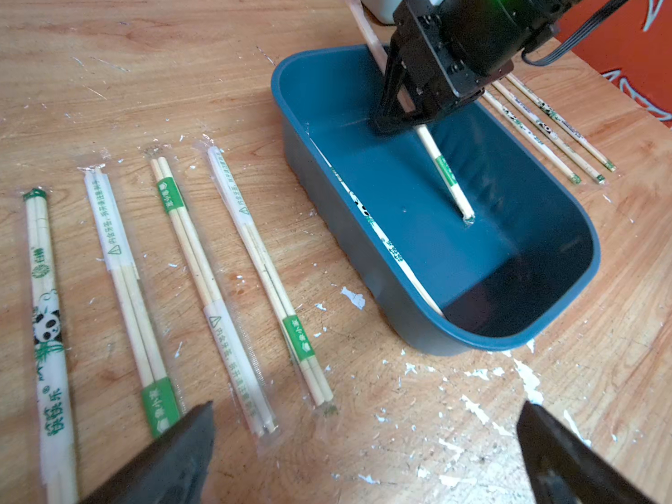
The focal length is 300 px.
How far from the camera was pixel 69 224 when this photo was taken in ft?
0.688

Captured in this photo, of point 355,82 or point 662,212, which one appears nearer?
point 355,82

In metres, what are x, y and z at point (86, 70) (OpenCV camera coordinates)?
(-0.213, -0.146, 0.278)

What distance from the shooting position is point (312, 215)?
9.61 inches

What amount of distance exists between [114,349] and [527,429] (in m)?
0.200

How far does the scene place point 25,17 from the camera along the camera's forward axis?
298 mm

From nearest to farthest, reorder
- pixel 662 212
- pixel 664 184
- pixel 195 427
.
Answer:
1. pixel 195 427
2. pixel 662 212
3. pixel 664 184

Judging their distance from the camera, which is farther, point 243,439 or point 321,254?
point 321,254

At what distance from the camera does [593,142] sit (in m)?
0.380

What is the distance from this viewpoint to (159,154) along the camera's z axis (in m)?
0.248

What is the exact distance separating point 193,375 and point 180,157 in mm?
158

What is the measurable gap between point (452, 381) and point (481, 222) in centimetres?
13.9

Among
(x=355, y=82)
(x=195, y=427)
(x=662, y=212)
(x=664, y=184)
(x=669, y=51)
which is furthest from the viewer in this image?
(x=669, y=51)

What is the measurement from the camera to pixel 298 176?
0.250 m

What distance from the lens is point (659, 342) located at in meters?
0.241

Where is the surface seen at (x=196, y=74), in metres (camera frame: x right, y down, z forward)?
(-0.132, -0.160, 0.301)

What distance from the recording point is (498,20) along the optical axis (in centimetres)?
17.0

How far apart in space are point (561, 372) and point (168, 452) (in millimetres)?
251

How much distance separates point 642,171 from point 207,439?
1.789ft

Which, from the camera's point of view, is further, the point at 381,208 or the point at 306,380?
the point at 381,208

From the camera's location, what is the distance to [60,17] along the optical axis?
1.004 ft

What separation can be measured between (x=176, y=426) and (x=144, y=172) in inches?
8.04

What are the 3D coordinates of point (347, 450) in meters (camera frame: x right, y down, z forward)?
(0.007, 0.104, 0.171)
